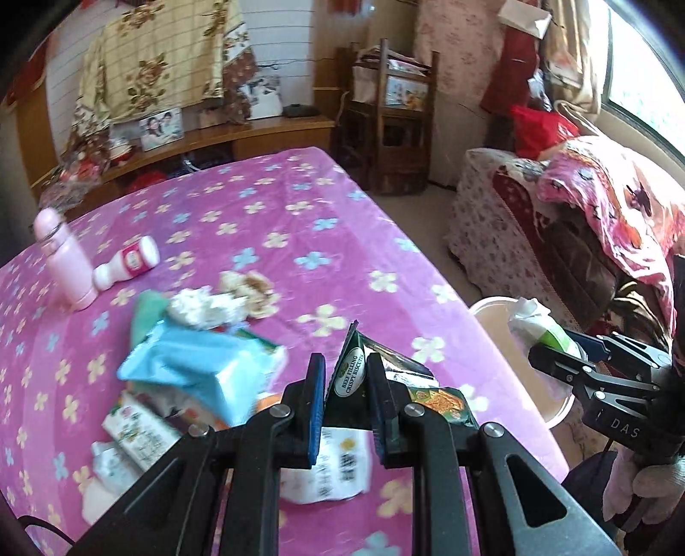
1. Which is the more faraway one, the dark green biscuit wrapper at pixel x=355, y=372 or pixel x=362, y=142?
Pixel x=362, y=142
2. From the camera, how far is the bin at pixel x=492, y=308? Answer in metres.
0.439 m
3. What's the as-the-crow-flies distance from pixel x=123, y=250 to the tissue pack at pixel x=534, y=324? Answer in metres.
0.473 m
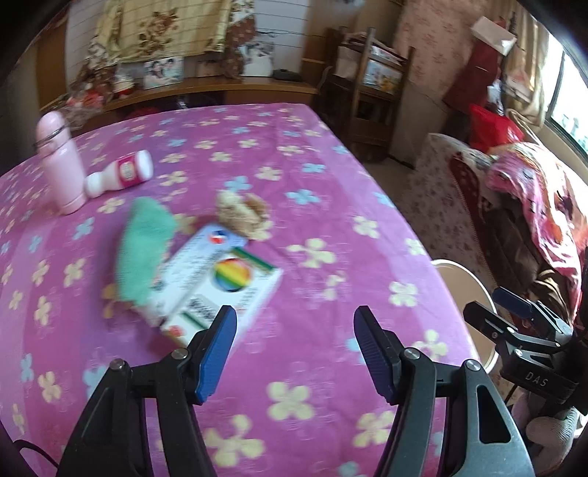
4. Which is the more faraway one, the crumpled beige paper wad at pixel x=241, y=213 or the white medicine box at pixel x=217, y=290?
The crumpled beige paper wad
5. From the camera, how far is pixel x=278, y=203? Answer in metres.
0.296 m
6. What's the as-the-crow-flies distance from the small white-and-red bottle at pixel x=121, y=174 to the green cloth at pixel x=142, y=246? Answer in metres.
0.172 m
